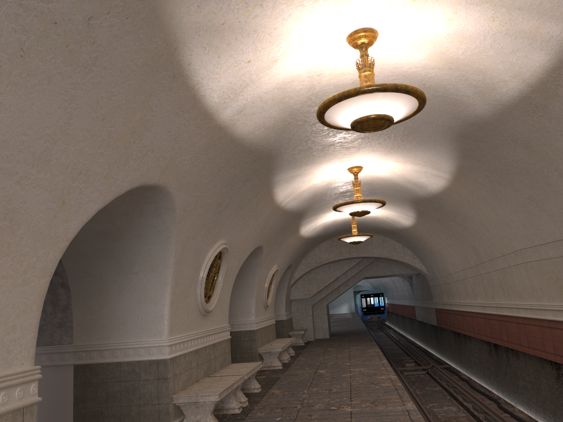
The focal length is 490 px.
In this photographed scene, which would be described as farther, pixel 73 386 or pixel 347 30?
pixel 73 386

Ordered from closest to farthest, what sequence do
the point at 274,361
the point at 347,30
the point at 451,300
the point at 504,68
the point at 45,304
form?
the point at 347,30, the point at 504,68, the point at 45,304, the point at 274,361, the point at 451,300

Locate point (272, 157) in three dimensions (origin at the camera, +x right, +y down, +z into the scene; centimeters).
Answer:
(-13, -78, 716)

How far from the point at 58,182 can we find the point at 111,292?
10.5ft

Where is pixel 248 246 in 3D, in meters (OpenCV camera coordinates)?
(-0.67, 0.72, 9.83)

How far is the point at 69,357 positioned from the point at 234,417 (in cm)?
242

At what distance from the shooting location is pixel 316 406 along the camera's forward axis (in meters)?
7.34

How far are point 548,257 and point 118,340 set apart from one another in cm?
645

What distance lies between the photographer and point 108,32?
10.3 ft

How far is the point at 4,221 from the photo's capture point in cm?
317

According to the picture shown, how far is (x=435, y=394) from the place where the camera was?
13090 mm

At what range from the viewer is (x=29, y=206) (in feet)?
11.0

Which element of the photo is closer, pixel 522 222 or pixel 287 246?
pixel 522 222

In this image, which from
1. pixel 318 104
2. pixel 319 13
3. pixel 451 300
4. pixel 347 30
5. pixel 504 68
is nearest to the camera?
pixel 319 13

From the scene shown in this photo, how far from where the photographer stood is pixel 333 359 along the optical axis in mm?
13073

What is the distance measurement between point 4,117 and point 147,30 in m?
1.11

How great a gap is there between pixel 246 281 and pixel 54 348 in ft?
20.0

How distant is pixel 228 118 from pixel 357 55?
4.91 ft

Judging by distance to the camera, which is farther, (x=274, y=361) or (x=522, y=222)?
(x=274, y=361)

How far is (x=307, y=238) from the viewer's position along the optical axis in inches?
613

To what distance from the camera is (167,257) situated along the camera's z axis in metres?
6.21

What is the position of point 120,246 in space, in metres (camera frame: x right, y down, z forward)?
(-2.04, 0.45, 6.18)

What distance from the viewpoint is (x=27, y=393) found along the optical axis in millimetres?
3492
